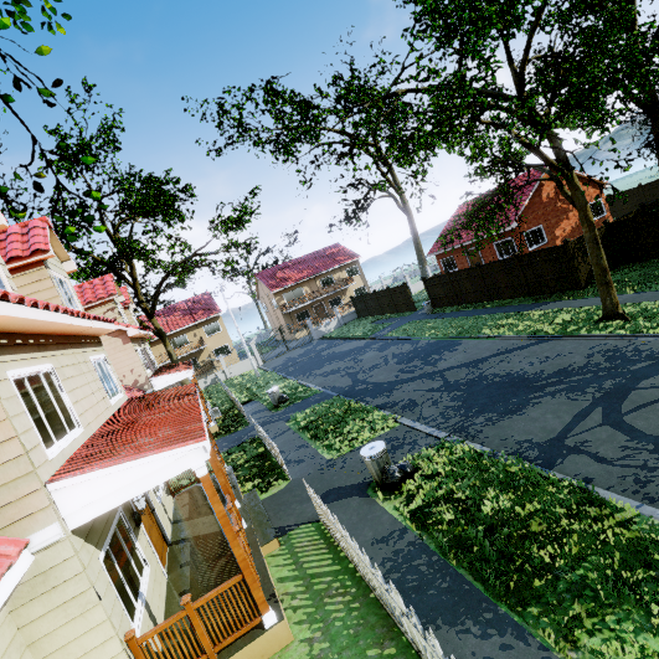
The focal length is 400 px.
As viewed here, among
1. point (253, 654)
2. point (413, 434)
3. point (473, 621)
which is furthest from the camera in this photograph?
point (413, 434)

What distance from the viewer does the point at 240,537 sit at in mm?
7209

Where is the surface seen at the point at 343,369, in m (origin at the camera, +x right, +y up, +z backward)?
(0.83, -2.38, -23.86)

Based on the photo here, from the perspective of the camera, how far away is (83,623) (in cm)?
540

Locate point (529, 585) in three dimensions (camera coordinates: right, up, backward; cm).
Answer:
(284, -362, -571)

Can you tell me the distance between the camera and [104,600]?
559 centimetres

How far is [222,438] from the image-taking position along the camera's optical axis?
19.0m

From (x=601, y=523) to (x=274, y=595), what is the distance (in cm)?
544

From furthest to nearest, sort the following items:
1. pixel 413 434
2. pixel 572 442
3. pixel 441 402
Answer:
pixel 441 402
pixel 413 434
pixel 572 442

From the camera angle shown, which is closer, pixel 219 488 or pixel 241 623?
pixel 241 623

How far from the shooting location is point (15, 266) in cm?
964

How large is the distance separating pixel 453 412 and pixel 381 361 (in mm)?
9657

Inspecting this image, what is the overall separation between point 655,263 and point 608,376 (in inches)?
431

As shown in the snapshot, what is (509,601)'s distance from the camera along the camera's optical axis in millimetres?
5546

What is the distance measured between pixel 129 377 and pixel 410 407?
13466 millimetres

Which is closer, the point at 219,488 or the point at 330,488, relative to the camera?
the point at 330,488

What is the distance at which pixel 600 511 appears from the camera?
6.47 m

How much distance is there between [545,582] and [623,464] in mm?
3127

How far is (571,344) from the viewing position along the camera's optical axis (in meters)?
13.7

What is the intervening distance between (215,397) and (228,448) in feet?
45.4

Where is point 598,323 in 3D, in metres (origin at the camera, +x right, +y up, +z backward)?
(9.86, 0.23, -14.44)

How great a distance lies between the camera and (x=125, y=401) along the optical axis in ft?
39.7

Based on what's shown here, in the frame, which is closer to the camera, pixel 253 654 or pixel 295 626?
pixel 253 654
